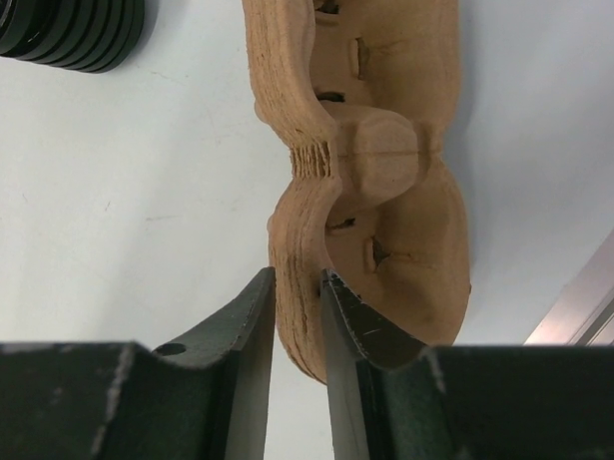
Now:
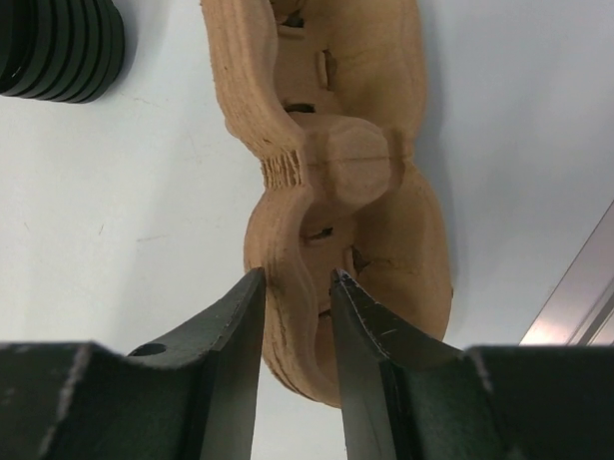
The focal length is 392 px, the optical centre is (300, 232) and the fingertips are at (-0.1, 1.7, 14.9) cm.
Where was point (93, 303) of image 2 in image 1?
[94, 281]
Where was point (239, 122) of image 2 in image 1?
[271, 110]
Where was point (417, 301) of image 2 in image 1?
[434, 296]
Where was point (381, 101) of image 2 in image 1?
[413, 93]
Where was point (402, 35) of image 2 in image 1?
[439, 26]
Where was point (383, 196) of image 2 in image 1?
[409, 190]
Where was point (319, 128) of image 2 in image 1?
[351, 119]
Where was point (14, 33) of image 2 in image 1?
out of view
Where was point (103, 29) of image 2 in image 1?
[126, 0]
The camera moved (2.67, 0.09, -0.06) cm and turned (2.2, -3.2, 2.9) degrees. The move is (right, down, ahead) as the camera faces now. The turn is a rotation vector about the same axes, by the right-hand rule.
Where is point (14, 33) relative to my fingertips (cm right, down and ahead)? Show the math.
Same point in image 1: out of view, so can't triangulate
Depth ≈ 20.9 cm
Right of the camera ≈ -15.4 cm
Down from the camera ≈ -10.8 cm
From the fingertips = (right, down, depth) − fingertips = (-15.4, -10.8, 20.9) − (-0.1, 1.7, 14.9) = (-15.3, -12.5, 6.0) cm
If I closed now, would that point be between the fingertips? no
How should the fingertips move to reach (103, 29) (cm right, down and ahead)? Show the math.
Same point in image 1: (126, 0)
Lens distortion: small
Corrected for the turn = (126, 0) rotated by (-2.2, 3.2, -2.9) degrees = (144, 33)
Shift in x = 144 − 103 = 41 px
Pixels from centre = 144 − 300 = -156 px
Depth = (focal length × move right − pixels from centre × move ahead) ÷ shift = (392 × 2.67 − (-156) × (-0.06)) ÷ 41 = (1046.64 − 9.36) ÷ 41 = 1037.28 ÷ 41 = 25.3 cm
Right of the camera ≈ -12.8 cm
Down from the camera ≈ -13.3 cm
From the fingertips = (right, down, depth) − fingertips = (-12.8, -13.3, 25.3) − (-0.1, 1.7, 14.9) = (-12.7, -15.0, 10.4) cm
If I closed now, would that point be between the fingertips? no
